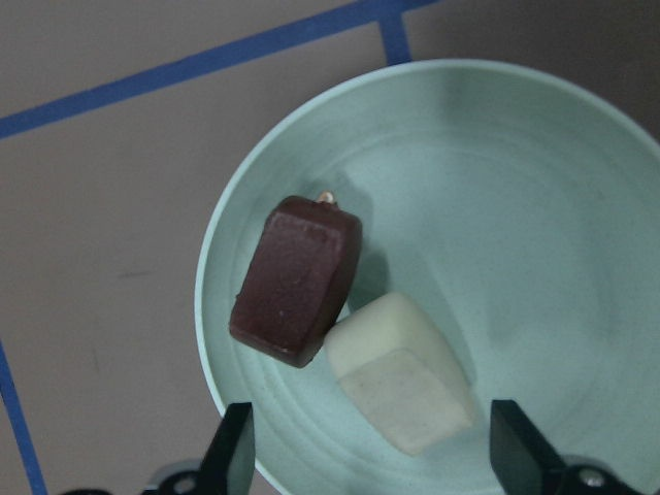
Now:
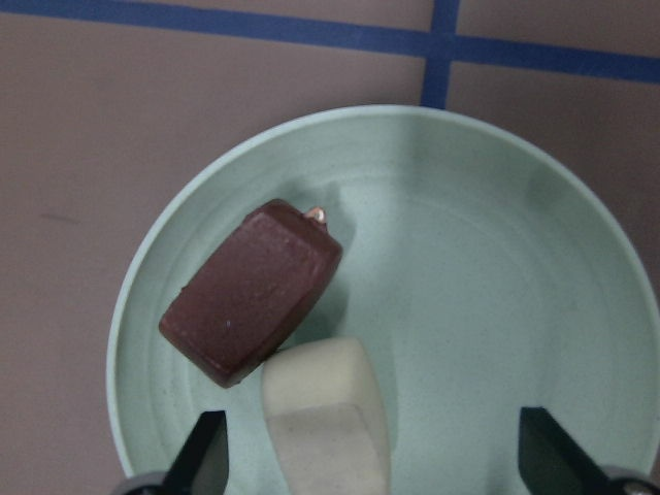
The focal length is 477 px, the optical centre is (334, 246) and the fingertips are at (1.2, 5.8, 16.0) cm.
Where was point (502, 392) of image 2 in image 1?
[561, 298]
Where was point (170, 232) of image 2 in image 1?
[217, 255]
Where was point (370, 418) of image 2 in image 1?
[426, 356]
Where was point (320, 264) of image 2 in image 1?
[340, 239]
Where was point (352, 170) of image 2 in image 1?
[348, 147]
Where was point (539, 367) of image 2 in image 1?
[589, 264]
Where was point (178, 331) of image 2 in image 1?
[245, 332]
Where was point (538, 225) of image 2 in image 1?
[536, 131]
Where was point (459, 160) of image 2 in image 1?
[437, 101]
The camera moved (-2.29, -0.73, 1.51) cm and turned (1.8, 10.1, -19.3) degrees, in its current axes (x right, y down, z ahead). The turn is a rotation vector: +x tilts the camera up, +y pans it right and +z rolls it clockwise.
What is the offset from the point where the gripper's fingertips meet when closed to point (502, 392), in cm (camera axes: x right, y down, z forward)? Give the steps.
Same point in image 1: (561, 298)
Lens distortion: small
With the camera's turn undone = (561, 298) rotated by (-1.8, -10.1, 19.3) degrees = (437, 364)
Disparity in x = 437 - 502 = -65 px
Pixels from centre = 437 - 334 = 103 px
Depth = (focal length * move right - pixels from centre * move ahead) / disparity = (477 * (-2.29) - 103 * 1.51) / (-65) = (-1092.33 - 155.53) / (-65) = -1247.86 / (-65) = 19.2 cm
Right of the camera = (x - centre x) * depth / focal length = (502 - 334) * 19.2 / 477 = 6.8 cm
Down from the camera = (y - centre y) * depth / focal length = (392 - 246) * 19.2 / 477 = 5.9 cm
Offset = (right, down, depth) - fingertips = (6.8, 5.9, 19.2) - (1.2, 5.8, 16.0) = (5.6, 0.1, 3.2) cm
Would closing now pinch that exact spot? no
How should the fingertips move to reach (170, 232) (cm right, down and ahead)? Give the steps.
Same point in image 1: (217, 255)
Lens distortion: small
With the camera's turn undone = (217, 255) rotated by (-1.8, -10.1, 19.3) degrees = (126, 215)
Disparity in x = 126 - 170 = -44 px
Pixels from centre = 126 - 334 = -208 px
Depth = (focal length * move right - pixels from centre * move ahead) / disparity = (477 * (-2.29) - (-208) * 1.51) / (-44) = (-1092.33 - (-314.08)) / (-44) = -778.25 / (-44) = 17.7 cm
Right of the camera = (x - centre x) * depth / focal length = (170 - 334) * 17.7 / 477 = -6.1 cm
Down from the camera = (y - centre y) * depth / focal length = (232 - 246) * 17.7 / 477 = -0.5 cm
Offset = (right, down, depth) - fingertips = (-6.1, -0.5, 17.7) - (1.2, 5.8, 16.0) = (-7.3, -6.3, 1.7) cm
Would closing now pinch that exact spot? no
